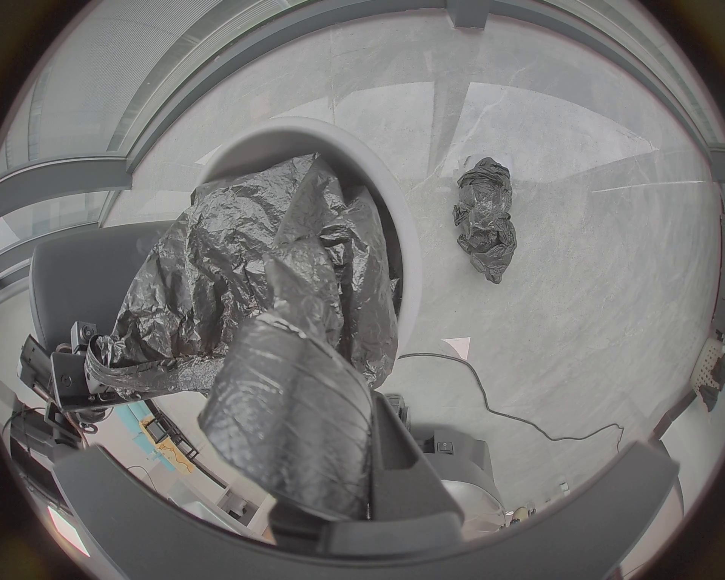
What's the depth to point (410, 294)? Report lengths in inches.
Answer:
4.4 in
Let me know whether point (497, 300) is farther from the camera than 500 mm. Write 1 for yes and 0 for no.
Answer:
0
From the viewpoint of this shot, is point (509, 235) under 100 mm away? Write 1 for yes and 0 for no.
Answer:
0
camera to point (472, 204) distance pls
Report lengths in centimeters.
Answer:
23.3 cm
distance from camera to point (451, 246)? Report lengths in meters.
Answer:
0.314 m
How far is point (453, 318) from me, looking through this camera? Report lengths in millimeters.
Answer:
347 mm
